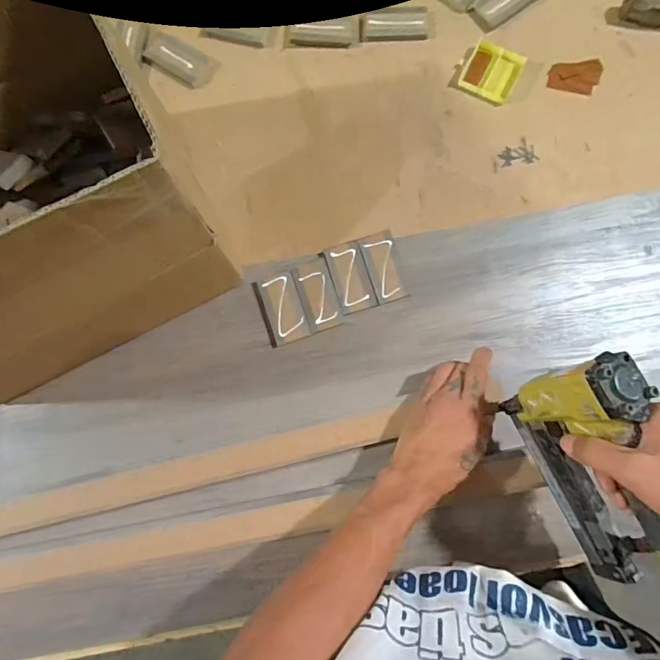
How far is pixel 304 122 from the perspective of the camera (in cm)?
56.5

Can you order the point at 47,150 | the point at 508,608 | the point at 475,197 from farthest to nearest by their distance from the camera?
the point at 475,197 → the point at 47,150 → the point at 508,608

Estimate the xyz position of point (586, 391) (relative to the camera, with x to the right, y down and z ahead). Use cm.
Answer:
(18.8, 4.5, 33.5)

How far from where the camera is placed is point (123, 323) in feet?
1.625

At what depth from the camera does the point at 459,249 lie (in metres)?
0.525

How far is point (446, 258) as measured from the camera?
52.4 centimetres

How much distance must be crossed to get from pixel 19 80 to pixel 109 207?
0.274 m

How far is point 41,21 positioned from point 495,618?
26.38 inches

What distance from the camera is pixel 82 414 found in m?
0.502

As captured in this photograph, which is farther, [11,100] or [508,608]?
[11,100]

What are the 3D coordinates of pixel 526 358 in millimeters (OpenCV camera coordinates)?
(214, 31, 499)

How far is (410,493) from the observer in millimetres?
399

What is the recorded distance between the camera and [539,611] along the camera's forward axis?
0.352m

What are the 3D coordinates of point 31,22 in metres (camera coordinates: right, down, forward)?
(-0.287, -0.296, 0.440)

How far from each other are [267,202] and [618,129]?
43.7 cm

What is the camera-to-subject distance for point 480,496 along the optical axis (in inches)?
18.53

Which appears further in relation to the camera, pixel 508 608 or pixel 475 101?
pixel 475 101

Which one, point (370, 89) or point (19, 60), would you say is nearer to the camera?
point (19, 60)

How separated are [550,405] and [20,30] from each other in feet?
1.930

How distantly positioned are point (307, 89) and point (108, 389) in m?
0.432

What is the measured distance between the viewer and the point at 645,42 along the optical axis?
57.3cm

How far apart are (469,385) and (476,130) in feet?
1.085

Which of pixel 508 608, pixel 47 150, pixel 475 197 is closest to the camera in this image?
pixel 508 608
